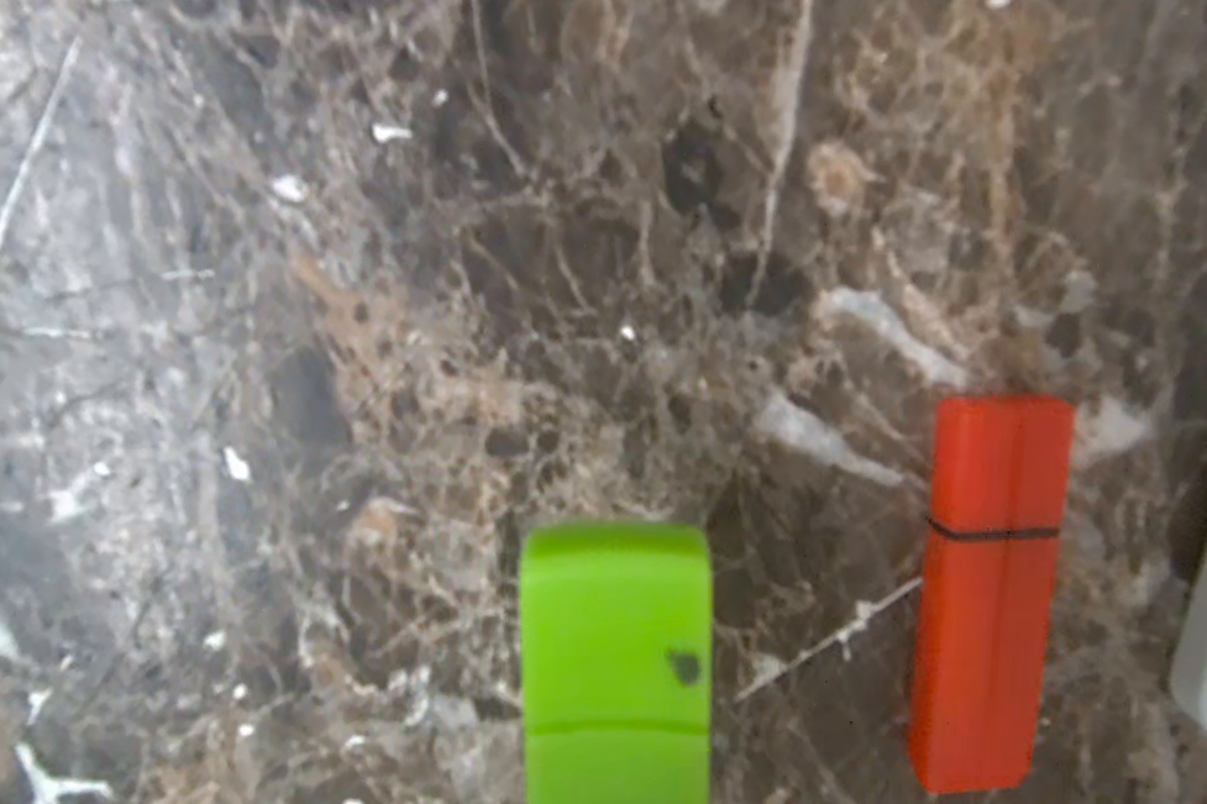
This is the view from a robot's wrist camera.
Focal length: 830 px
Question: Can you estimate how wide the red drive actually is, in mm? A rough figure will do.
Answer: 18

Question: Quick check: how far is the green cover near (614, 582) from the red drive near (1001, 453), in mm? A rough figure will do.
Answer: 63

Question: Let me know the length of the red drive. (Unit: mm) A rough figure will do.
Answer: 55

